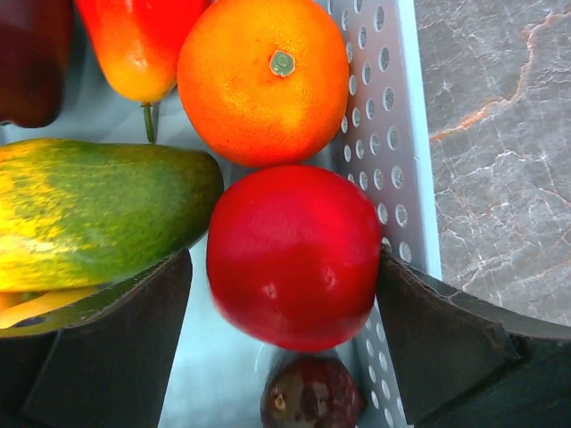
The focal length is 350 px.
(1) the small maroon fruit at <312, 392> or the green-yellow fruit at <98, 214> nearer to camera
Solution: the green-yellow fruit
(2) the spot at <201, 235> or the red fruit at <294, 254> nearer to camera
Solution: the red fruit at <294, 254>
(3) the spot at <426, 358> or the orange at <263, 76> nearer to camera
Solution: the spot at <426, 358>
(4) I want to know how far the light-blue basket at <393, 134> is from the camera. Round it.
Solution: 5in
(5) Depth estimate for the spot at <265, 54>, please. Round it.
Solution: 5in
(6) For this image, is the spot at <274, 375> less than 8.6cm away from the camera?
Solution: no
